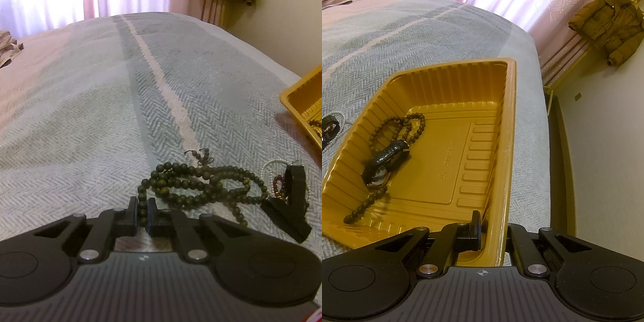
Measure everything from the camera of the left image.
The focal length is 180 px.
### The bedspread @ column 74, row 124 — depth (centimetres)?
22.9 centimetres.

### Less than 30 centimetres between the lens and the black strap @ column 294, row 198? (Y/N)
Y.

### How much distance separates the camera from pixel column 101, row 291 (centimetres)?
4.2 centimetres.

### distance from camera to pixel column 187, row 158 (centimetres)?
21.6 centimetres.

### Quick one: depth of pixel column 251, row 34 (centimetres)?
136.1 centimetres.

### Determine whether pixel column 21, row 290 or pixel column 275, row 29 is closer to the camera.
Pixel column 21, row 290.

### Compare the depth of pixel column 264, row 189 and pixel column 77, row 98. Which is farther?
Pixel column 77, row 98.

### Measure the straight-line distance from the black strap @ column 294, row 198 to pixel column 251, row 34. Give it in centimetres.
192.8 centimetres.

